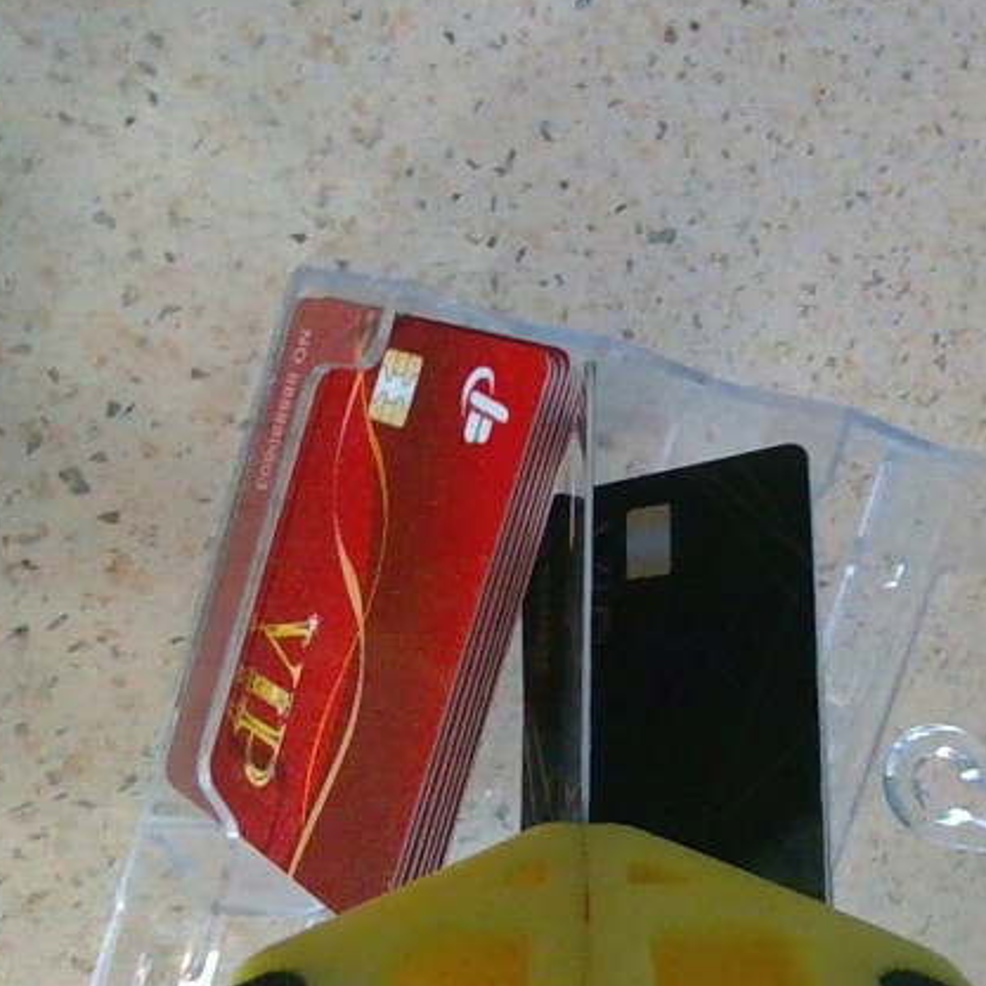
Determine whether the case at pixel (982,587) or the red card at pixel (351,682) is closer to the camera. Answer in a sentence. It looks like the red card is nearer.
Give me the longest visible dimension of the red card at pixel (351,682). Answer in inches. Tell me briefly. About 3.4 inches, I think.
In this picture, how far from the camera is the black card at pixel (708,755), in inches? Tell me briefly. Roughly 4.9 inches.
